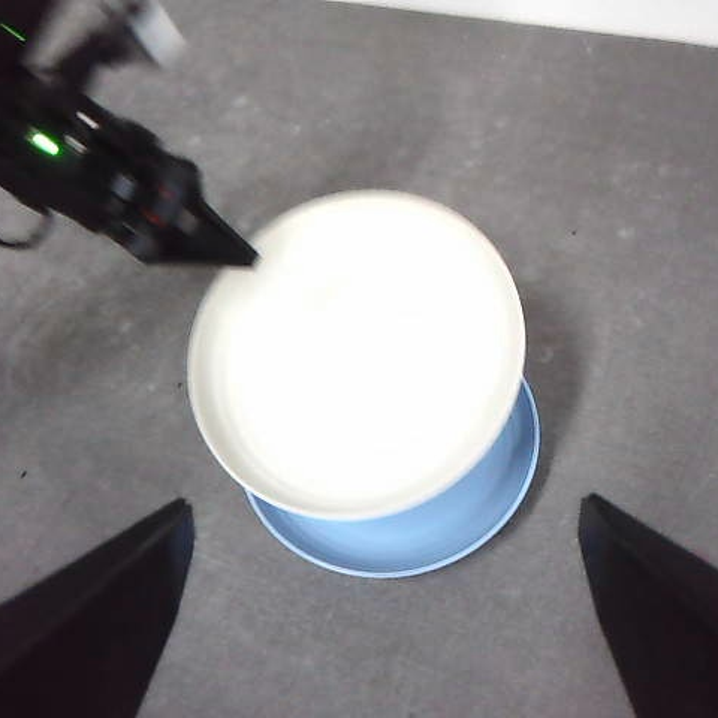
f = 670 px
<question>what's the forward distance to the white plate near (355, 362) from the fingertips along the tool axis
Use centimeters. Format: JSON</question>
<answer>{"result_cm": 25.9}</answer>
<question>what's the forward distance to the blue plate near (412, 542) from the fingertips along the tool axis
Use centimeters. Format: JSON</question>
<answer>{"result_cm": 24.6}</answer>
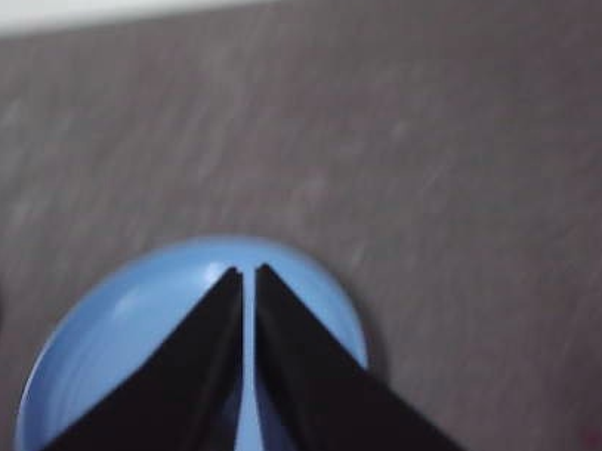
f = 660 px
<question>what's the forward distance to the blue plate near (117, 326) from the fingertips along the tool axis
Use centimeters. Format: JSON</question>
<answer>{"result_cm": 25.4}</answer>
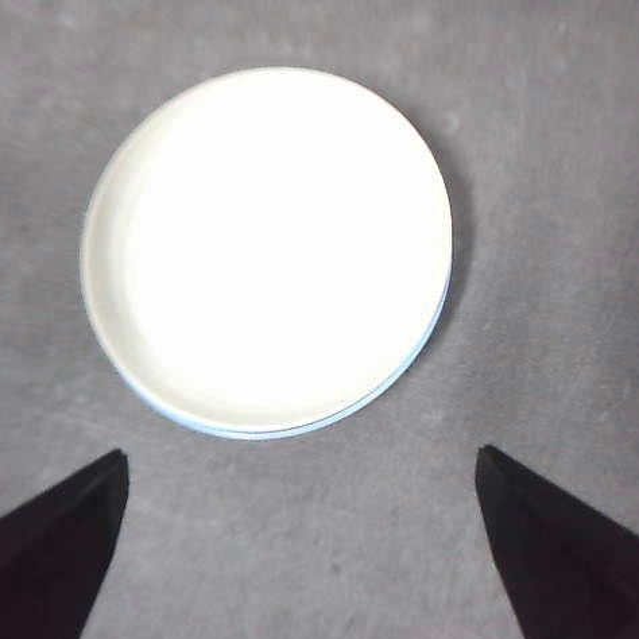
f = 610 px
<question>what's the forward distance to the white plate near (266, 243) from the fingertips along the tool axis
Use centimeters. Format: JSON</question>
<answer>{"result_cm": 24.6}</answer>
